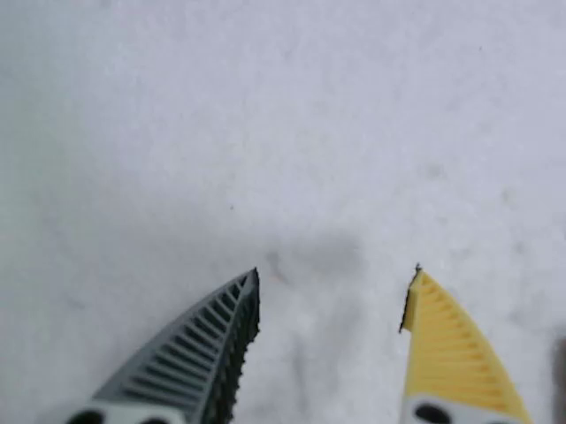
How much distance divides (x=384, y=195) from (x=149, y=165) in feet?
0.28

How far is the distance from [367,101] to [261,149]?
0.139 ft

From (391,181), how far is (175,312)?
9.0 centimetres

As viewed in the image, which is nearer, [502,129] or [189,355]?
[189,355]

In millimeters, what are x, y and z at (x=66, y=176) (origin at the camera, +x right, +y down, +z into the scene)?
(-78, -13, 144)

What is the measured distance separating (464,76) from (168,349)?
0.13 metres

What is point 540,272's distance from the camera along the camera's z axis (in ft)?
0.47

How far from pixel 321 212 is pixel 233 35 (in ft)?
0.24

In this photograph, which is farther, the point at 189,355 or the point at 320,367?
the point at 320,367

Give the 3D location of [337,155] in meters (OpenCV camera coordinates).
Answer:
(0.020, -0.021, 0.145)

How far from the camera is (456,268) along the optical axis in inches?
5.60

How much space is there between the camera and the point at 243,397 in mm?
140

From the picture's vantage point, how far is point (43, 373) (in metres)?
0.14

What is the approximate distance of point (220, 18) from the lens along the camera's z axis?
14.7 centimetres

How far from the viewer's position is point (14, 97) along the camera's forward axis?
14.6cm

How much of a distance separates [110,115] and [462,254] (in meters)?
0.14

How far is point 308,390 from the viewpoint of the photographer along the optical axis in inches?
5.52

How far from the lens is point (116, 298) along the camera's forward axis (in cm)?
14.2

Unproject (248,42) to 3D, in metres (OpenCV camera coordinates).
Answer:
(-0.012, -0.063, 0.147)

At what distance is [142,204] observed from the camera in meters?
0.14
